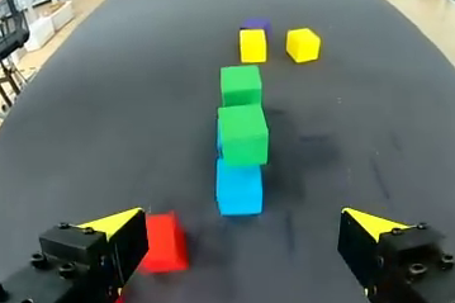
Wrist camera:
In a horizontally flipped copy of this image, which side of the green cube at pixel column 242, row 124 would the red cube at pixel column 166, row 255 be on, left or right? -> right
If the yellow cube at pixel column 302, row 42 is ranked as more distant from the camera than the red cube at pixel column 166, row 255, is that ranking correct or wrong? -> correct
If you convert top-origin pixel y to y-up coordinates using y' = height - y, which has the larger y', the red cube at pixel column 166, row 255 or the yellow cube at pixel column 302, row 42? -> the yellow cube
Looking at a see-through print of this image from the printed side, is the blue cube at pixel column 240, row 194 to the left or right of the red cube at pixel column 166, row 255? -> right
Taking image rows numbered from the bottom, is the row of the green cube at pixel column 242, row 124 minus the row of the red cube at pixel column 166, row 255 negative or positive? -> positive
